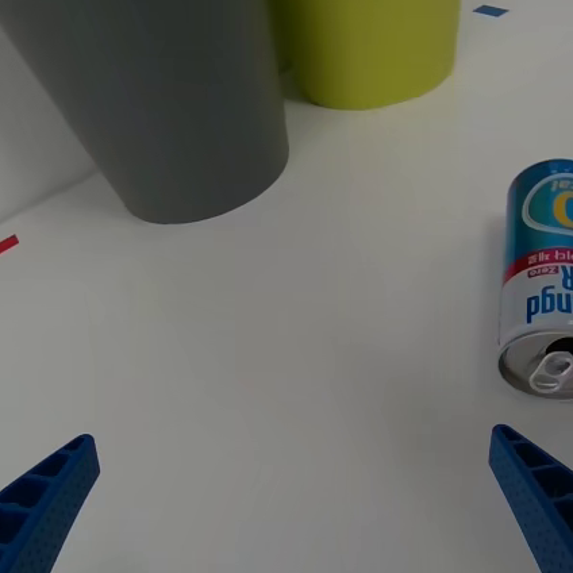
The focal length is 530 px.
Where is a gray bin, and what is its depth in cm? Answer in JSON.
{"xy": [150, 14], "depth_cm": 30.4}
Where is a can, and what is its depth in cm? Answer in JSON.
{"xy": [557, 306], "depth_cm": 23.1}
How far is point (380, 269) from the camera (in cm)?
34.3
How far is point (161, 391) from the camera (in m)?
0.312
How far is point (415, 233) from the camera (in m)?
0.359
